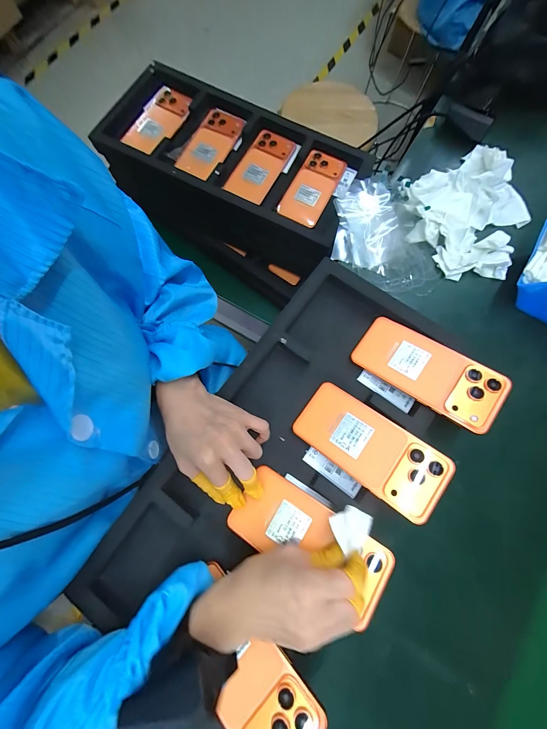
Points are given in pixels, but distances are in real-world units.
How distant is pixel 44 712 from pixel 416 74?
1.723 m

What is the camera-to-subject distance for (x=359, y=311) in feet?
1.215

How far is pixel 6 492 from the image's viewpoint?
187 millimetres

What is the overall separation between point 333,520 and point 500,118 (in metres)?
0.628

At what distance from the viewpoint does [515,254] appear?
1.293ft

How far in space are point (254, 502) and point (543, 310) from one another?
435 mm

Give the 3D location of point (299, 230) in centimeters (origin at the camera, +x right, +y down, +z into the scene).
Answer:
(4.4, -23.1, 48.3)

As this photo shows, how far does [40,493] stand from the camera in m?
0.204

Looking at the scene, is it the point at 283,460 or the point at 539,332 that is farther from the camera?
the point at 539,332

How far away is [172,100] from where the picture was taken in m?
0.521

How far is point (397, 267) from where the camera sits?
1.326 feet

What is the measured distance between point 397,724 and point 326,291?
0.464m

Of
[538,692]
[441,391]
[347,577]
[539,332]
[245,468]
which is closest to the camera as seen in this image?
[347,577]

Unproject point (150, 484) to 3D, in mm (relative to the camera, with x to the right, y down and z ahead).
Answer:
(-136, 133, 312)

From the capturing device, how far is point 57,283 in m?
0.194

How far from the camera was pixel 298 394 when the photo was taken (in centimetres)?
35.4

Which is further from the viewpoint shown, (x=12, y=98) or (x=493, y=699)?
(x=493, y=699)

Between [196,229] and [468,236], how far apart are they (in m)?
0.477

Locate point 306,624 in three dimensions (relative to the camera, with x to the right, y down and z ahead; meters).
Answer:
(0.026, 0.203, 0.219)

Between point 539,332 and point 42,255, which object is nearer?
point 42,255

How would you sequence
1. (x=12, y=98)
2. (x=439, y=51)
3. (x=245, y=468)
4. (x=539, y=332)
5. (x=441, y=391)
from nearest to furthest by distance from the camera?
(x=12, y=98), (x=245, y=468), (x=441, y=391), (x=539, y=332), (x=439, y=51)

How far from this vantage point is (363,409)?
0.332 m

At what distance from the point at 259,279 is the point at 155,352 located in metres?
0.351
